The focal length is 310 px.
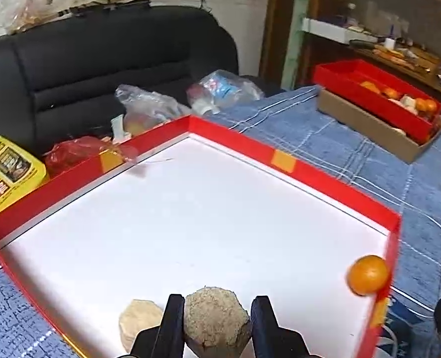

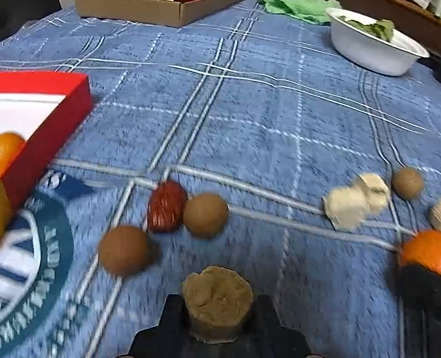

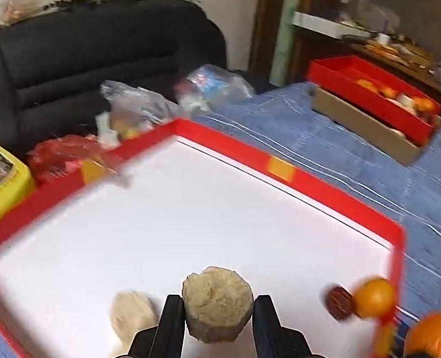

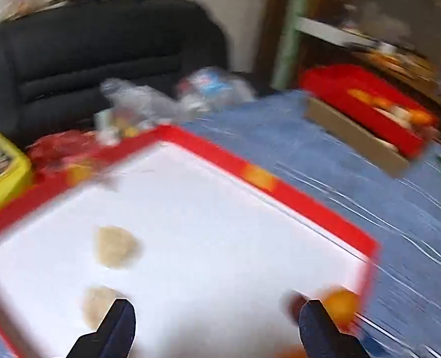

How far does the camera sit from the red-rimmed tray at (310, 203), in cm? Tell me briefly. I'd say 29.2 cm.
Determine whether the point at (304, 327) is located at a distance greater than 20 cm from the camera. no
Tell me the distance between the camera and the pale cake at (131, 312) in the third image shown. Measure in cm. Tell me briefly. Approximately 15.0 cm.
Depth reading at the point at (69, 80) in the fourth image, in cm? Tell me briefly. About 92.5 cm from the camera.
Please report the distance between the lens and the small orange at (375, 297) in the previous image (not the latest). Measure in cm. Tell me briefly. Somewhere near 18.2 cm.
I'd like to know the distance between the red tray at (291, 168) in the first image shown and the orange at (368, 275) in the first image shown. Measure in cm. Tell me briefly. Estimated: 14.8 cm.
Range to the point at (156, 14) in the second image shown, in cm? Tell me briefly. Approximately 37.6 cm.
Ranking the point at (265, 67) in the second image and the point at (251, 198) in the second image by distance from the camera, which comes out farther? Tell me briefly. It's the point at (265, 67) in the second image.
